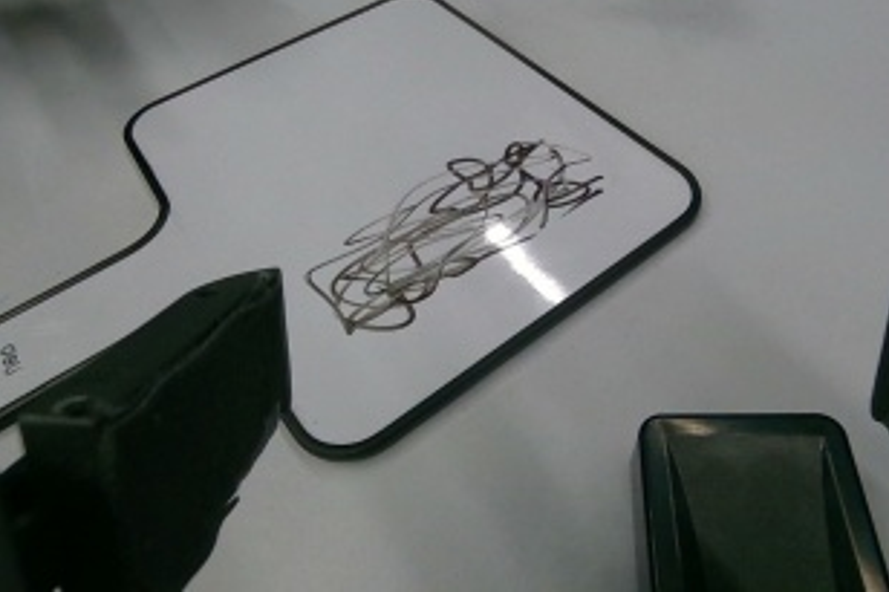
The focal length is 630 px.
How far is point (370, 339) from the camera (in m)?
0.199
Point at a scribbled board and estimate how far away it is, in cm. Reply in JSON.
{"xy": [428, 220], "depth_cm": 22.8}
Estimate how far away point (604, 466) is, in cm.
17.2
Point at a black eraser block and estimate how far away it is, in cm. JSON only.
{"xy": [754, 506], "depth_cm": 14.0}
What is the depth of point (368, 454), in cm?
17.7
